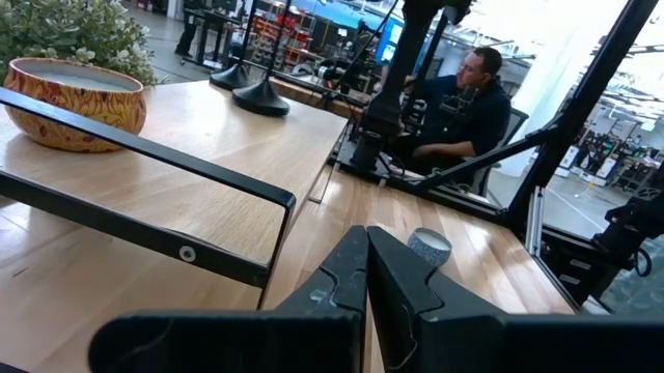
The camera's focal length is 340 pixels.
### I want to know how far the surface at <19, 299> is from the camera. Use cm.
23.1 centimeters

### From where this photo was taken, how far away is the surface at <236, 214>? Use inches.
7.5 inches

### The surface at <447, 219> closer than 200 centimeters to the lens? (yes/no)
yes

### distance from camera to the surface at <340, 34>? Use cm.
315.2 centimeters

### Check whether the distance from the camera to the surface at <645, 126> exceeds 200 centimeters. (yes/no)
yes

